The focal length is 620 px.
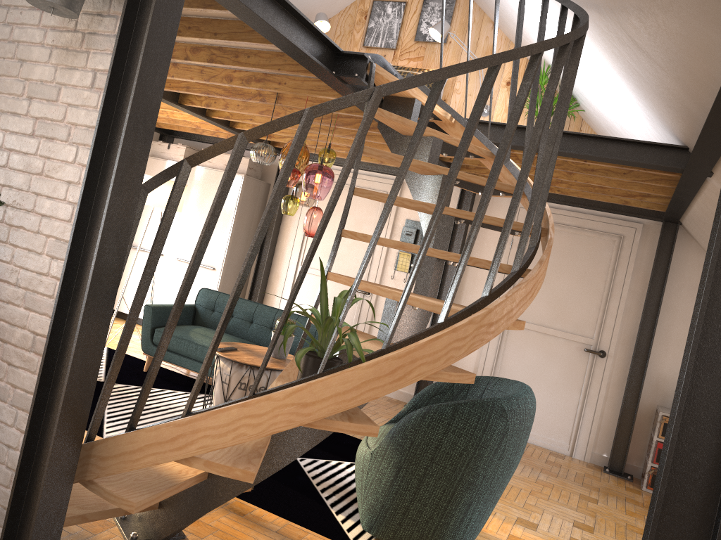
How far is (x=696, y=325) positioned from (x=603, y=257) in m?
4.86

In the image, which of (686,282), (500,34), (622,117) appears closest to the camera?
(622,117)

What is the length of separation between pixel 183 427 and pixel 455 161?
4.49ft

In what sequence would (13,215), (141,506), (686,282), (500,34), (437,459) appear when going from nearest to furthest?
1. (141,506)
2. (13,215)
3. (437,459)
4. (686,282)
5. (500,34)

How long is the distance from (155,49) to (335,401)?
1.36 metres

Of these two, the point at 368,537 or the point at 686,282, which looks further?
the point at 686,282

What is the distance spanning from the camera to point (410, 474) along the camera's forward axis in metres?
3.11

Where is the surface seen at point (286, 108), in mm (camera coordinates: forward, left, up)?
(5077, 605, 1099)

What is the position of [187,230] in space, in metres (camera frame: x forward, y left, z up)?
(7.22, 2.00, 0.15)

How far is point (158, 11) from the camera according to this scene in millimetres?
2117

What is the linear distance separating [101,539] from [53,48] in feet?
6.80

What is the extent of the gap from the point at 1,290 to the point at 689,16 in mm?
2806

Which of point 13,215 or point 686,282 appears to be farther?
point 686,282

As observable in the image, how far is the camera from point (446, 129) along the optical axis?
4.19 metres

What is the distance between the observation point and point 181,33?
3.32 metres

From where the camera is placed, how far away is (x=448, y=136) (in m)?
3.64

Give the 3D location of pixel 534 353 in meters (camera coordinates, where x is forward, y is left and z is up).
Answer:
(6.14, -1.72, -1.08)

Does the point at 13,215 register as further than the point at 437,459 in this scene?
No

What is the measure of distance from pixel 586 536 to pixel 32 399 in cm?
346

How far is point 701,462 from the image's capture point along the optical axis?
1.41 metres

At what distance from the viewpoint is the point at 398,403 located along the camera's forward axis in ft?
21.2

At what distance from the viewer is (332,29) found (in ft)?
24.1

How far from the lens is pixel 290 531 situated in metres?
3.18
